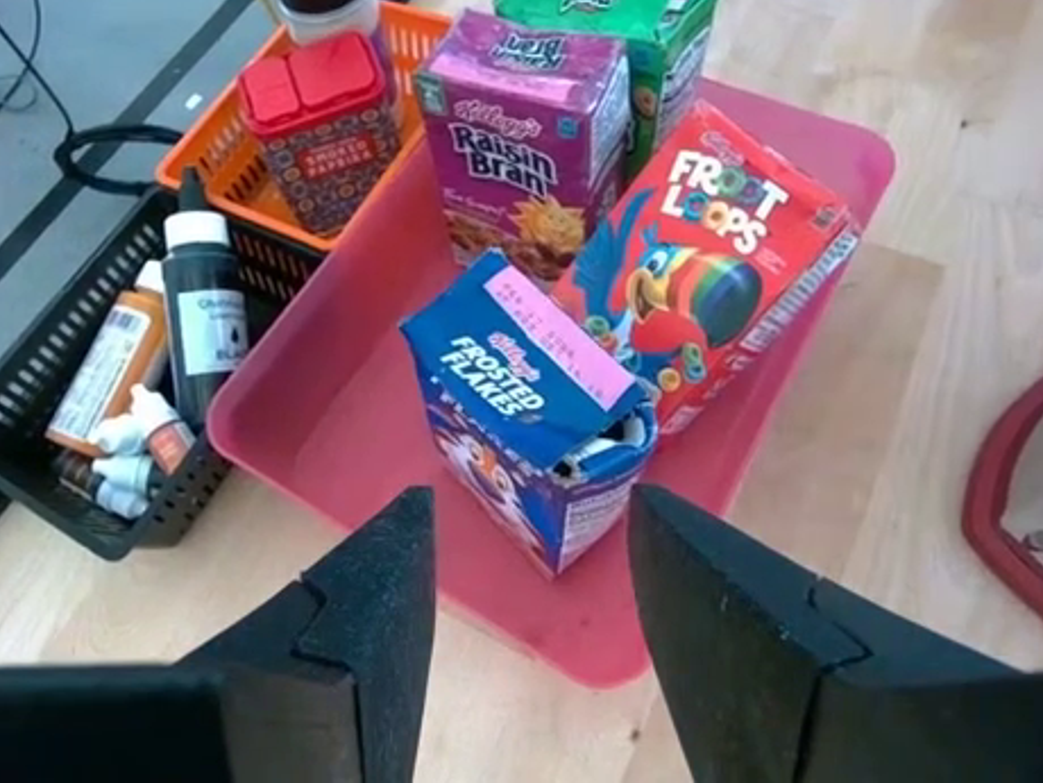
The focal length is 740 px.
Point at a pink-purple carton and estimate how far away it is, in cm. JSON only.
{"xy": [522, 87], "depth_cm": 26.1}
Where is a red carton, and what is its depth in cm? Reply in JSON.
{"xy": [708, 259], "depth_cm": 27.2}
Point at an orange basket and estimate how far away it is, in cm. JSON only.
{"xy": [218, 146], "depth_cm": 37.9}
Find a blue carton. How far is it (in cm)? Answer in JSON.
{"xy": [540, 411], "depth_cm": 21.1}
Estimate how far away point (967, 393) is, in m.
0.32
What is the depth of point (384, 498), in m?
0.33
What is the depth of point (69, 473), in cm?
33.0
